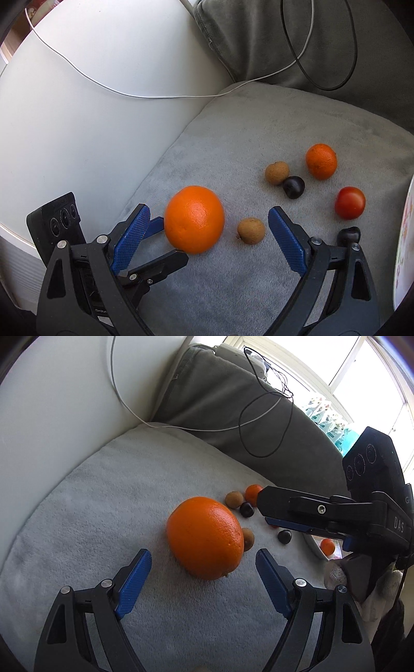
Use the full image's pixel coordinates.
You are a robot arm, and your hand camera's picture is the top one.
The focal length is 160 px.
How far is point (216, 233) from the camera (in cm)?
14.5
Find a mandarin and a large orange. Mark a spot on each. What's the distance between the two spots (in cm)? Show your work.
Mandarin: pixel (321, 162), depth ≈ 12.2 cm
Large orange: pixel (194, 219), depth ≈ 13.7 cm
Gap across the image ≈ 13.0 cm
Depth gap = 13.7 − 12.2 = 1.5 cm
Total distance = √(gap across the image² + depth gap²) = √(13.0² + 1.5²) = 13.1 cm
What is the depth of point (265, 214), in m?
0.154
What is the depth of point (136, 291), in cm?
8.1
